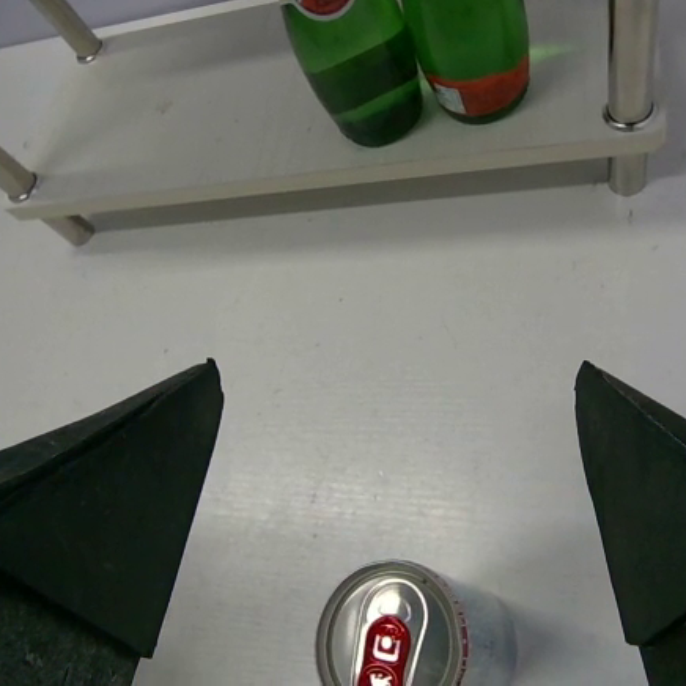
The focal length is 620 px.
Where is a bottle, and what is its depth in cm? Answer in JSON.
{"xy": [353, 47], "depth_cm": 34.0}
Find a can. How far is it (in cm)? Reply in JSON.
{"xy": [398, 623], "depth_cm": 20.3}
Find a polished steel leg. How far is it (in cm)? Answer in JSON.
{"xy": [66, 21], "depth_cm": 53.2}
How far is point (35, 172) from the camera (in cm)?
49.3
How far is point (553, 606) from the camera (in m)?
0.312
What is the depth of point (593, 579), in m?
0.312
